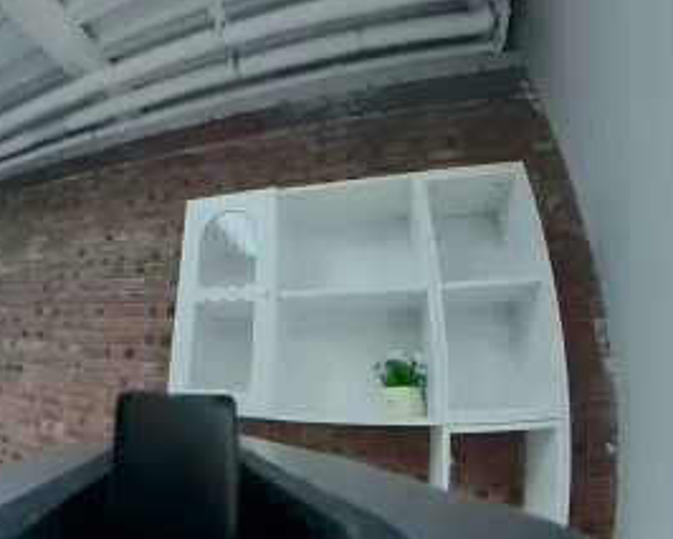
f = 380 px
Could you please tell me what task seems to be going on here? Possibly approaching a wall cabinet
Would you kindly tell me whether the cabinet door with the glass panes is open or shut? It is shut
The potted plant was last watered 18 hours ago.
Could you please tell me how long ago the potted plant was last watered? The potted plant was last watered 18 hours ago.
the depth at the small plant at pixel (401, 370)? Reply in plain English. The small plant at pixel (401, 370) is at a depth of 1.10 m.
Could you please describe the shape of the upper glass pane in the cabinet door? The upper pane has a rounded, arched top.
how far away is the surface at (231, 279) from the camera in this shot
Reply in plain English. The range from the camera to the surface at (231, 279) is 1.07 m.
